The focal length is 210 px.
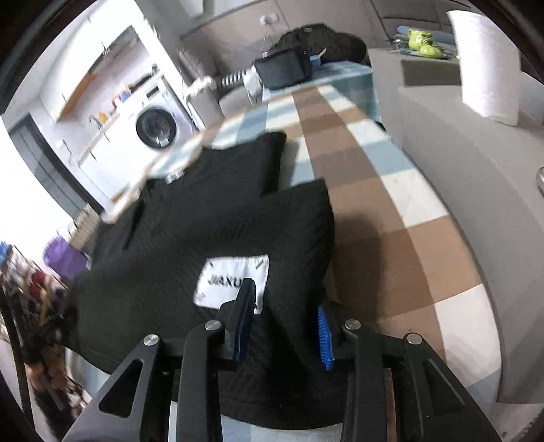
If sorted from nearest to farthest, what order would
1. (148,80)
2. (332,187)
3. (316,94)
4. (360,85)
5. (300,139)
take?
(332,187)
(300,139)
(316,94)
(360,85)
(148,80)

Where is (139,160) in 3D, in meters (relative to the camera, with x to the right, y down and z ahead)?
(-1.656, -0.866, 1.905)

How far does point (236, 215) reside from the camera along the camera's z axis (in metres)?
0.177

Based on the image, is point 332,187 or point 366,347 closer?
point 366,347

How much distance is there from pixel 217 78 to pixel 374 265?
209.0 cm

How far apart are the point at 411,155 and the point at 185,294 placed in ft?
1.034

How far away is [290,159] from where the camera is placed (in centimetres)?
26.1

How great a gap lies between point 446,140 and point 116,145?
9.073ft

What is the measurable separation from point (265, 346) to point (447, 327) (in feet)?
0.389

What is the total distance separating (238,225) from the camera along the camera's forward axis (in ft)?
0.563

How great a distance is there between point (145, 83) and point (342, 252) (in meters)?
2.235

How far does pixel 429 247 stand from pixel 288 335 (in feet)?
0.393

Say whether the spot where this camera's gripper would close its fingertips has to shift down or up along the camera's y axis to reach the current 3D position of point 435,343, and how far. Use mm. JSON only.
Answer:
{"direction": "down", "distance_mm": 32}

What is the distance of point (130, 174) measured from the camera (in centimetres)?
203.8

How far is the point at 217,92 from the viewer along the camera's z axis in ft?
4.612

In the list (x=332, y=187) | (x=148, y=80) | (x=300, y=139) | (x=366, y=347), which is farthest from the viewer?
(x=148, y=80)

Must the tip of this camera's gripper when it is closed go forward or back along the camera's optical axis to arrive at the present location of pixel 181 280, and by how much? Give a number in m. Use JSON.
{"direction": "forward", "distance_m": 0.043}

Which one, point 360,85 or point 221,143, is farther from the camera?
point 360,85

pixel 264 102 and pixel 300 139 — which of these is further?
pixel 264 102

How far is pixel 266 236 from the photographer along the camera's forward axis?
0.515 ft

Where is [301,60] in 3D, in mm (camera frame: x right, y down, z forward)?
(99, -862, 757)

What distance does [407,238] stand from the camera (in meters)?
0.140

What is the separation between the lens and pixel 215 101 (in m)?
1.377

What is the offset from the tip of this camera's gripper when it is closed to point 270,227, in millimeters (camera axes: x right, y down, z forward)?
(-9, -42, 30)

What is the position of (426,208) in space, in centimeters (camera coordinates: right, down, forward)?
(12.5, -2.3, 14.6)

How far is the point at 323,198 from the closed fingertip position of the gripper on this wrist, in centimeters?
7.2

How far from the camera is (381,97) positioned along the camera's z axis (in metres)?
0.655
